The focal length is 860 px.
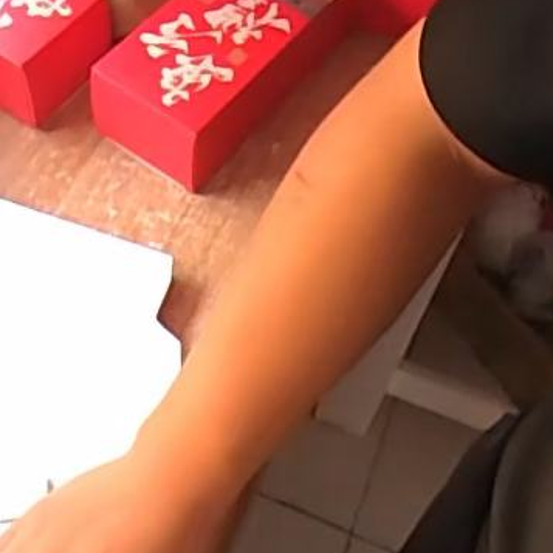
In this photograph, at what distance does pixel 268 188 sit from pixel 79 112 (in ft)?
0.489

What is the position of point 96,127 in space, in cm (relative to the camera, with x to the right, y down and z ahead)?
(-13.0, -10.7, 60.5)

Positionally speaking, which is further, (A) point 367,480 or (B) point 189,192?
(A) point 367,480

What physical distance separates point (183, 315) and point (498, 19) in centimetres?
29.9

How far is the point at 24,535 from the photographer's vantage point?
1.266 feet

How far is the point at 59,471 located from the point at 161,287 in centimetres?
12.7

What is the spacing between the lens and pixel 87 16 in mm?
580

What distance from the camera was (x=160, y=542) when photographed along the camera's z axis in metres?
0.376

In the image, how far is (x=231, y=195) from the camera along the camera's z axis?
590 mm

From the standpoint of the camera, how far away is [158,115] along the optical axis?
549 mm

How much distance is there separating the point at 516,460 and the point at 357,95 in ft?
0.571

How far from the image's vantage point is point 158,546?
37.6cm

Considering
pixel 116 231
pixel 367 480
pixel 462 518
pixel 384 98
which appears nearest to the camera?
pixel 384 98

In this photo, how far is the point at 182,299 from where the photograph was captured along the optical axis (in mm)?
551

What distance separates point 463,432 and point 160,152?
2.719ft

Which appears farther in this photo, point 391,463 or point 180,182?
point 391,463

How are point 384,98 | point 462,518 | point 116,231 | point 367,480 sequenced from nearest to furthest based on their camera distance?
point 384,98 → point 462,518 → point 116,231 → point 367,480

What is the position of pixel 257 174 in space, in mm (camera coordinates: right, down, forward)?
(-14, -72, 599)

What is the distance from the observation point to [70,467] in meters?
0.479

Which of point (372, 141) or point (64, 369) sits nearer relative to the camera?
point (372, 141)

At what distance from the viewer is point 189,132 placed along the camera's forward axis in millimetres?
537

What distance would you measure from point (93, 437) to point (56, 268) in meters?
0.115

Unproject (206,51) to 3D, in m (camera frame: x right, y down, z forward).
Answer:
(-0.047, -0.149, 0.563)
